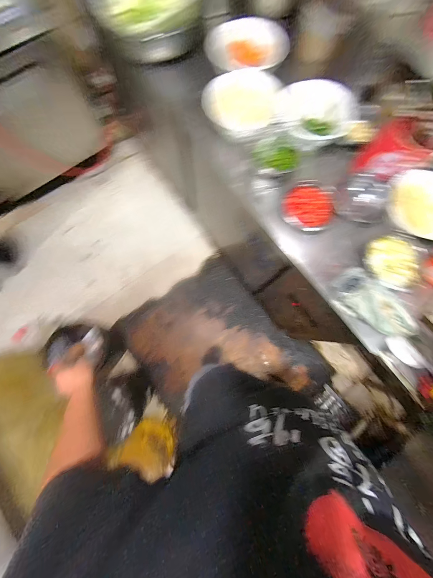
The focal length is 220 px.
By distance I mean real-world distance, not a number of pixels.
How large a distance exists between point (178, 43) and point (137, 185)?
87.8 cm

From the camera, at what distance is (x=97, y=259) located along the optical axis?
5.131 ft

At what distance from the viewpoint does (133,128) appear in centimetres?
156.6

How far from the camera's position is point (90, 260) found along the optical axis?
1560 millimetres

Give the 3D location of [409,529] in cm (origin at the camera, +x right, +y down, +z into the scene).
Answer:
(23.1, 28.7, 26.6)

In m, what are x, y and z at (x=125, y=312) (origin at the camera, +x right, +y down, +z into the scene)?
(-0.584, 0.150, 1.428)

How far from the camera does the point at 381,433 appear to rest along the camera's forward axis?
4.398ft

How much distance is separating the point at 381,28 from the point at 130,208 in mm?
1410

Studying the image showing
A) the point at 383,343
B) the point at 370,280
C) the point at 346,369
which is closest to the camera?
the point at 370,280

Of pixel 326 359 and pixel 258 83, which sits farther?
pixel 326 359

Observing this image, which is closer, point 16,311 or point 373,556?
point 373,556

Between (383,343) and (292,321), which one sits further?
(292,321)

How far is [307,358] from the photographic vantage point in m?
1.416

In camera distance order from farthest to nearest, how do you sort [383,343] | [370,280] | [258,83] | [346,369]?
[346,369] > [383,343] > [258,83] > [370,280]

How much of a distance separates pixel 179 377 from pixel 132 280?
28.65 inches

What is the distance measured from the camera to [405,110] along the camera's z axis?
2.164 feet

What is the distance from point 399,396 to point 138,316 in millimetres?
1681

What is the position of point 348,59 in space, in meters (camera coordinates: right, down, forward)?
(0.446, -0.775, 0.753)

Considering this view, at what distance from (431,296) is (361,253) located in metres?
0.290

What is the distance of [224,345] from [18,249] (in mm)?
1528

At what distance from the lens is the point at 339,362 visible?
55.43 inches

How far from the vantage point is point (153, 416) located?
129.9 centimetres

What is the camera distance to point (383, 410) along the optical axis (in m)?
1.355
